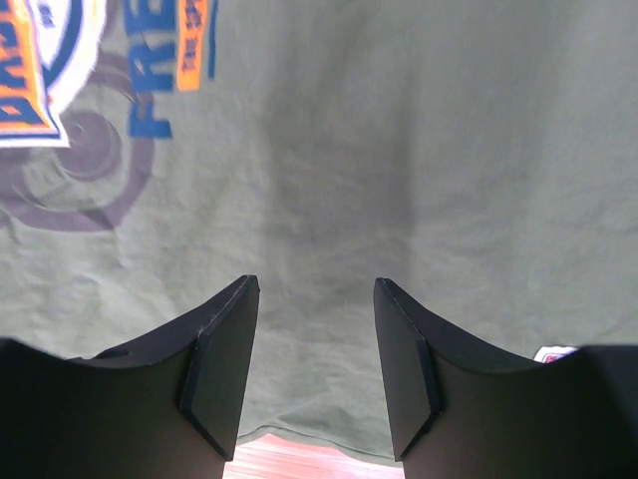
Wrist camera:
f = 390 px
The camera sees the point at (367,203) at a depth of 6.6 inches.
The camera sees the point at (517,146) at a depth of 5.8 inches.
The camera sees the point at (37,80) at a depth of 7.0 inches.
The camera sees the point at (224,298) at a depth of 4.6 inches.
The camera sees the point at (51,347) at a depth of 9.3 inches.
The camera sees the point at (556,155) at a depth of 5.7 inches.
